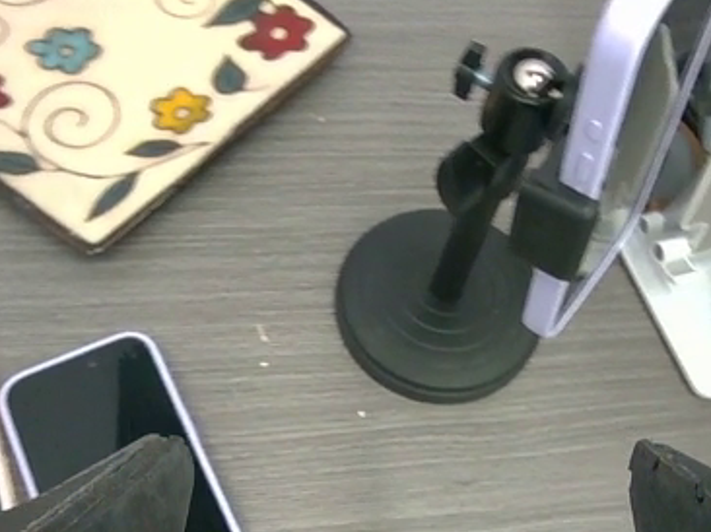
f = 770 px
> The square plate at pixel [94, 43] would end up on which side, left or right, if the picture were turned through 360°?
left
> Suppose the square plate at pixel [94, 43] and a cup placed at the exact middle of the image trade positions. Which way does the square plate at pixel [94, 43] travel, right or left?
right
